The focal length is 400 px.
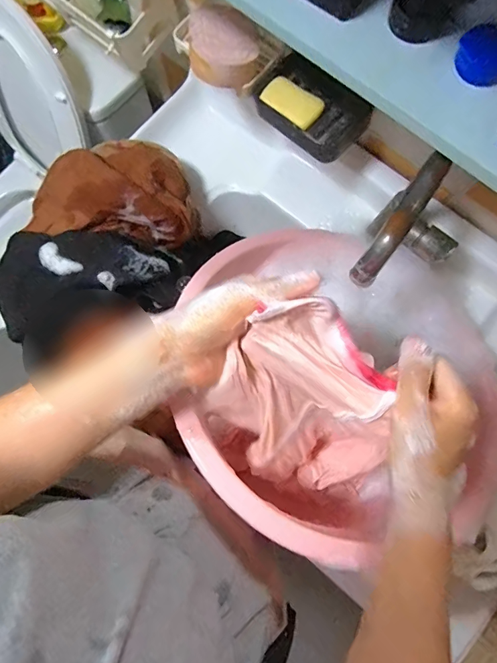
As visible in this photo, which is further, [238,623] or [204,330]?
[238,623]

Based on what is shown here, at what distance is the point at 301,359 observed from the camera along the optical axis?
320mm

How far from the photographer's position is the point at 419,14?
0.348 meters

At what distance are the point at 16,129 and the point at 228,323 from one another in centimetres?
101.4

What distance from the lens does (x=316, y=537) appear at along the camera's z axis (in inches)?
14.68

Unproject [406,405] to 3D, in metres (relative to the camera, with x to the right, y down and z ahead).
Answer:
(0.123, 0.058, 0.309)

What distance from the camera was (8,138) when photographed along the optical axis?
1.031m

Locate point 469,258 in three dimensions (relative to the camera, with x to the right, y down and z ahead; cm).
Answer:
(30.2, -9.9, 54.1)

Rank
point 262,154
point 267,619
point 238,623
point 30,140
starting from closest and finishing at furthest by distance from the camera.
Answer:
point 238,623 < point 267,619 < point 262,154 < point 30,140

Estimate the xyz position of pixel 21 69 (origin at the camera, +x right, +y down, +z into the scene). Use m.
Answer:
(-0.478, -0.553, 0.836)

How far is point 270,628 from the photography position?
0.431 metres

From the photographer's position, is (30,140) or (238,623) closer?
(238,623)

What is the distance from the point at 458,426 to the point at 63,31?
1.014 meters

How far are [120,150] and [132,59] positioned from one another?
15.7 cm

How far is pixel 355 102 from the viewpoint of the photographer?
48.5cm

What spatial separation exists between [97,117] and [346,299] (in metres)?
0.637

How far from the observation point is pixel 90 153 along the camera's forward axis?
1.892 feet

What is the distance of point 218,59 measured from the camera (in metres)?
0.493

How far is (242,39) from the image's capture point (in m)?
0.487

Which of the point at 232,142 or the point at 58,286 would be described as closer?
the point at 58,286

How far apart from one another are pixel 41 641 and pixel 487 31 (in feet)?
1.736

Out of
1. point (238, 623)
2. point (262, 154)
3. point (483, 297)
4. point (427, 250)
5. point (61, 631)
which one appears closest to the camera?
point (61, 631)

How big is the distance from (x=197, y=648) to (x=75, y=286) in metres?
0.428
